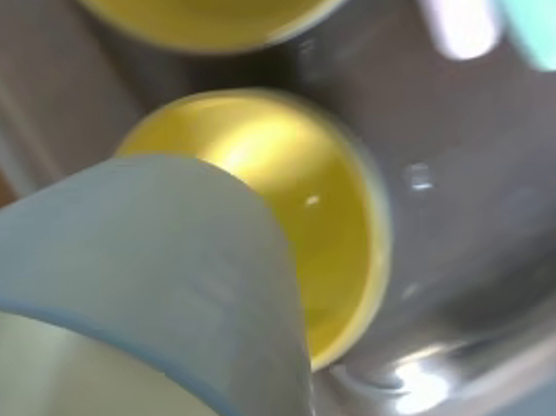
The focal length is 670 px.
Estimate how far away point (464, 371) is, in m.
0.278
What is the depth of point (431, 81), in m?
0.265
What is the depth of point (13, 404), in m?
0.136
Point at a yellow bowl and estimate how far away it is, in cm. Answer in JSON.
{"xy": [244, 130], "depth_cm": 16.9}
